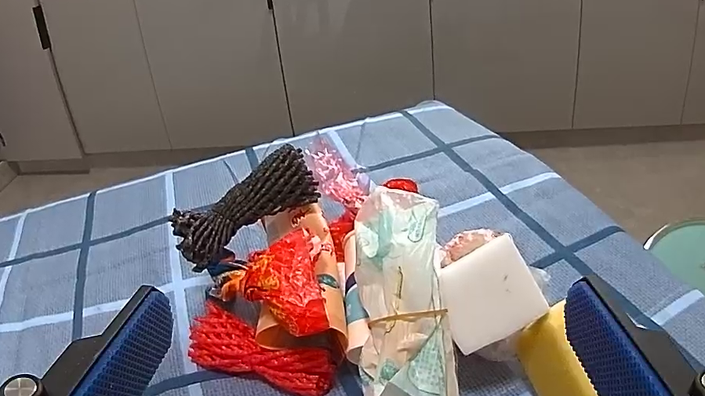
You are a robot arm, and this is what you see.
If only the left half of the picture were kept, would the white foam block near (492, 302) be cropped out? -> Yes.
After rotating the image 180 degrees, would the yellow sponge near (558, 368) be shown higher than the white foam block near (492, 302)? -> Yes.
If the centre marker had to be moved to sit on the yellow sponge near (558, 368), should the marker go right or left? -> Right.
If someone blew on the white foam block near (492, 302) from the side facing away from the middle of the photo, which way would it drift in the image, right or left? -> Left.
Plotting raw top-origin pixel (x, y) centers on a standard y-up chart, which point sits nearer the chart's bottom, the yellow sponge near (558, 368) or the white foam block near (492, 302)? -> The white foam block.
